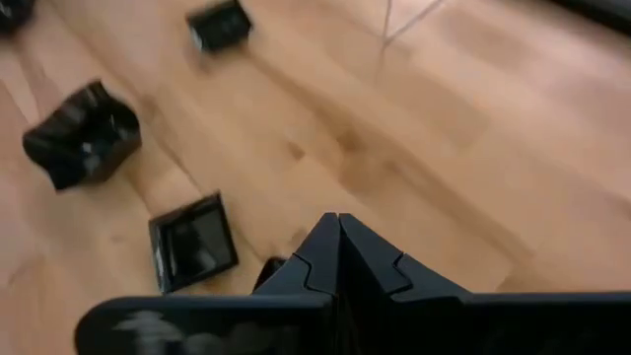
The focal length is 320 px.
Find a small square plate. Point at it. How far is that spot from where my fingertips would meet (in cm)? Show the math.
Where the fingertips would meet: pixel (345, 231), depth ≈ 10.9 cm
Small square plate: pixel (189, 232), depth ≈ 25.7 cm
Forward = object depth - fingertip depth = 25.7 - 10.9 = 14.8 cm
Right of the fingertips ≈ -11.0 cm
Down from the fingertips ≈ 2.6 cm
Straight-line distance = √(forward² + right² + down²) = √(14.8² + (-11.0)² + 2.6²) = 18.6 cm
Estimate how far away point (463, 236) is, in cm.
23.7
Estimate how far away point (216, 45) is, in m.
0.33
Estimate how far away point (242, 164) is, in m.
0.28
